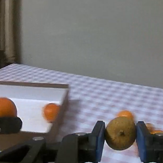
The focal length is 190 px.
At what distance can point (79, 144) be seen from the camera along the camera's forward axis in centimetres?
9.6

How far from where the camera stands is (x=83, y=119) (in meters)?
0.405

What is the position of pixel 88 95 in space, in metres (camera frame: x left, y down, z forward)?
(-0.020, 0.038, 0.526)

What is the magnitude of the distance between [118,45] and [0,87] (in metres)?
0.392

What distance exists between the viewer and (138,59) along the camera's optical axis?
61.0cm

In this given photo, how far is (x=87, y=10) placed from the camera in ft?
2.173

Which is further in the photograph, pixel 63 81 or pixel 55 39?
pixel 55 39

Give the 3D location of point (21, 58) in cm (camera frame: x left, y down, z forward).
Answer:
(29.0, -10.8, 90.2)

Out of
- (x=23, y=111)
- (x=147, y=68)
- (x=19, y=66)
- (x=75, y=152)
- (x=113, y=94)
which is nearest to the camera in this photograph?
(x=75, y=152)

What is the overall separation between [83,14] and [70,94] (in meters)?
0.311

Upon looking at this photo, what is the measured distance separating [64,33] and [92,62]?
0.162m

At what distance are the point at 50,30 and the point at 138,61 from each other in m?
0.374

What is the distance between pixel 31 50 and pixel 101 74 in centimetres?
35.1

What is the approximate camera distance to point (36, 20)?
79.8 cm

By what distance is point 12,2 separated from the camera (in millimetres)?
805

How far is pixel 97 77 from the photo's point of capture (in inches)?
27.92

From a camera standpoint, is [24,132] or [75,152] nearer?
[75,152]

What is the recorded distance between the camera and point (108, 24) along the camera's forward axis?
2.085ft

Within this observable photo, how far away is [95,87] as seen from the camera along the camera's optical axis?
1.891 feet

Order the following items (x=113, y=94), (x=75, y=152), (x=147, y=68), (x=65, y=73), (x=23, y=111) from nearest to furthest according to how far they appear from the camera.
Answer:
(x=75, y=152), (x=23, y=111), (x=113, y=94), (x=147, y=68), (x=65, y=73)

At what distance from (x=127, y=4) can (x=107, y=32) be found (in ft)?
0.387

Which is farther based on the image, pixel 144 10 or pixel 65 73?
pixel 65 73

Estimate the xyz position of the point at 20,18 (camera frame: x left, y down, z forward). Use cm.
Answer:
(28.8, -28.1, 84.6)
